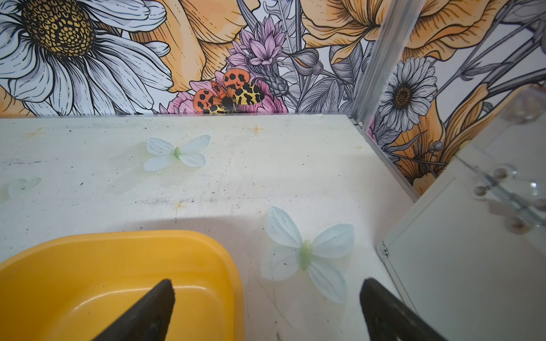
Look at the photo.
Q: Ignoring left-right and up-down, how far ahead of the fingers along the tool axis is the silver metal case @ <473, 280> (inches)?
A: Approx. 0.7 inches.
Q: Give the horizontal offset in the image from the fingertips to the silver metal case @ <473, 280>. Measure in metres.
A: My estimate is 0.132 metres right.
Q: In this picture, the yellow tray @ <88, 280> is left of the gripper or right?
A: Left, I think.
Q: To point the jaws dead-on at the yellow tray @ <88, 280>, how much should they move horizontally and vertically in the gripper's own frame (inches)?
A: Go 5.6 inches left and 1.9 inches down.
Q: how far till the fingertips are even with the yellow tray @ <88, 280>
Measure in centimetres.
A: Something like 4.2 centimetres.
